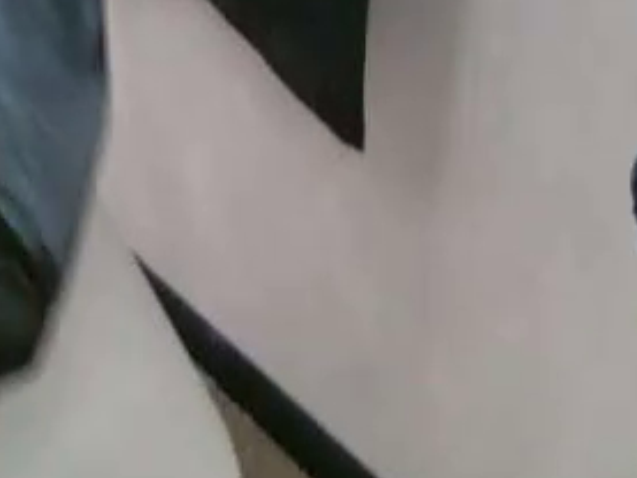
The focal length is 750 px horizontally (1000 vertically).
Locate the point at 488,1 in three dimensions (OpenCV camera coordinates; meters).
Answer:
(0.087, -0.093, 0.393)

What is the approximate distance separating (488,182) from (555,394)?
0.360 feet

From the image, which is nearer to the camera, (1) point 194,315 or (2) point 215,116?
(2) point 215,116

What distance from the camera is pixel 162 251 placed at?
2.394 feet

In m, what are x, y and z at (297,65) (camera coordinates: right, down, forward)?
(-0.013, -0.074, 0.422)

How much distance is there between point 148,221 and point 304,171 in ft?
0.790

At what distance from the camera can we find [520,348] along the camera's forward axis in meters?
0.480

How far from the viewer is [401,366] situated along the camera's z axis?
56.1 centimetres

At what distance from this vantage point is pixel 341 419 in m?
0.645

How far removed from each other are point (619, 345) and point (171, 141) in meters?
0.366

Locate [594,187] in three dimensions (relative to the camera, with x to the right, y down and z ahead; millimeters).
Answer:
(139, -21, 401)

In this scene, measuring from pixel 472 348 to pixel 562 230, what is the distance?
0.340 feet

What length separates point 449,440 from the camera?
56.2 centimetres

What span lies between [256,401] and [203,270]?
0.107 metres

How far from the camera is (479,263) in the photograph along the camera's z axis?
47.2cm

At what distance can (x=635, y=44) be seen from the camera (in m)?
0.356

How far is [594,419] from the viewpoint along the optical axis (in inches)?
18.41

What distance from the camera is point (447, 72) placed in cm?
42.7

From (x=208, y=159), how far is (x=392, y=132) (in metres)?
0.195
